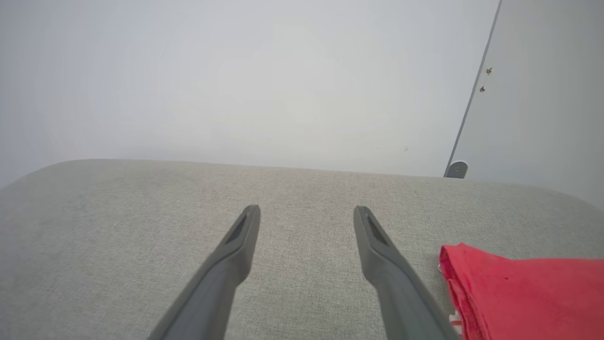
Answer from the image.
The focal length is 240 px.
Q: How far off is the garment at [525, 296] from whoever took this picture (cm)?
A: About 15.7 cm.
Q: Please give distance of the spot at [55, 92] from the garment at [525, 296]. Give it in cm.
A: About 90.6 cm.
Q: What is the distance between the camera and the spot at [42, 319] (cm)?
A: About 21.2 cm.
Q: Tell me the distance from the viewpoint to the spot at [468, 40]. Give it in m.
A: About 0.420 m.
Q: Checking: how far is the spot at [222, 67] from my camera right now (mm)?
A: About 494 mm.
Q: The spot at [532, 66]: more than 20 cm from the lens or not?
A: Yes.
